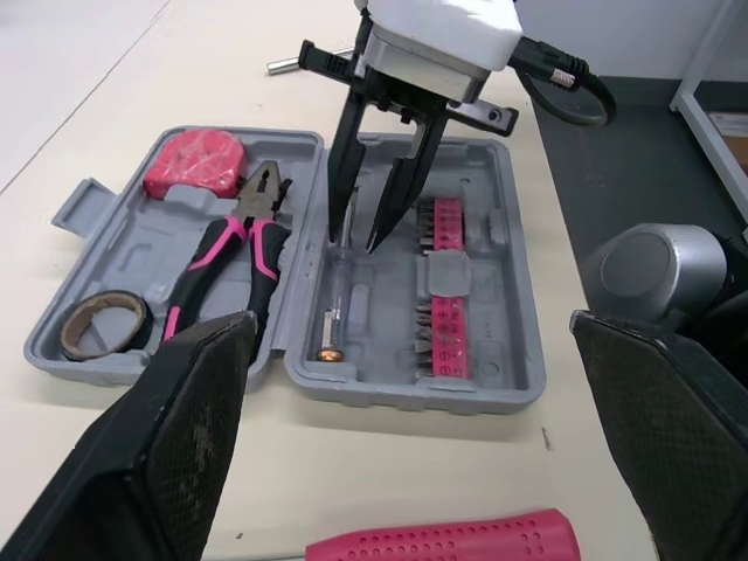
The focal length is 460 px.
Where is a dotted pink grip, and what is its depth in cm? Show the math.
Location: (535, 537)
Endpoints: (340, 535), (574, 535)
Apparent size = 574 - 340 = 234 px
Real size ≈ 8.9 cm
Distance from the camera = focal length · real size / apparent size = 460 · 8.9 / 234 = 17.5 cm
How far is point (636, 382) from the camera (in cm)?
7.8
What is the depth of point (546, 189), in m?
0.32
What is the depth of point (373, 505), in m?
0.19
